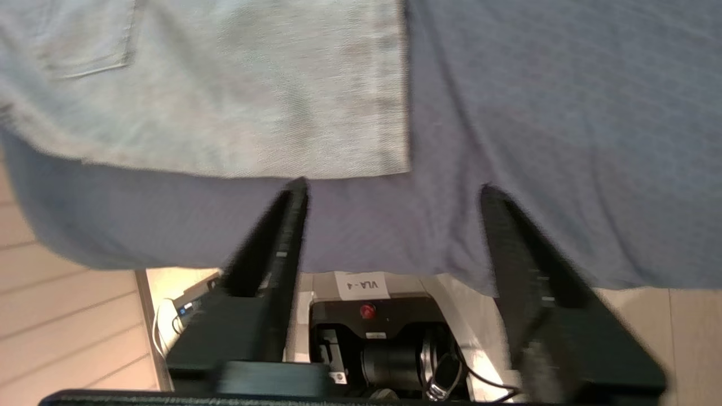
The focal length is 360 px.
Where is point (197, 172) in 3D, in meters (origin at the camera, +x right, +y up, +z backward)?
(-0.146, 0.028, -0.319)

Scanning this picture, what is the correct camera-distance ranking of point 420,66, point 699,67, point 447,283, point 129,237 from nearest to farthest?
1. point 699,67
2. point 420,66
3. point 129,237
4. point 447,283

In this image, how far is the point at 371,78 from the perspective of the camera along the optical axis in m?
0.24

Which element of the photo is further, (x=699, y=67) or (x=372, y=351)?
(x=372, y=351)

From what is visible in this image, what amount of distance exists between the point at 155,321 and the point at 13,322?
0.52 metres

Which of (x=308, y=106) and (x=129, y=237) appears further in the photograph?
(x=129, y=237)

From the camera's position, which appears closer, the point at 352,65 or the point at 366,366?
the point at 352,65

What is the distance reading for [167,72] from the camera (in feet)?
1.01

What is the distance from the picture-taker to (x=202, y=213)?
36.6cm

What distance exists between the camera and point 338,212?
291 millimetres

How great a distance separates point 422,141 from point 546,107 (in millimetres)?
82

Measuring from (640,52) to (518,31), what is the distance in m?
0.06

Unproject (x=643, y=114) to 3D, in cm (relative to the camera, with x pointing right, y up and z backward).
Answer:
(13.2, 4.2, -16.8)

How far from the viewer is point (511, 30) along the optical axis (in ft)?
0.61

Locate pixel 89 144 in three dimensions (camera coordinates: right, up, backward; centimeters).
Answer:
(-27.4, 6.0, -36.0)

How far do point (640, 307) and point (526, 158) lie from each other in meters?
0.72

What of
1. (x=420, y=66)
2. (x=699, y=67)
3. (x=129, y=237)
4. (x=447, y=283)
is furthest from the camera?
(x=447, y=283)

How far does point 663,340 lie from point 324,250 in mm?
770

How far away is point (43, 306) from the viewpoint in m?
1.12

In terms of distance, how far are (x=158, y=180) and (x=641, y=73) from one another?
0.40 metres

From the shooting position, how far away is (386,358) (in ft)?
2.36

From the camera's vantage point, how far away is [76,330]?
1218 millimetres

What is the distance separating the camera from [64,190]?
0.45m
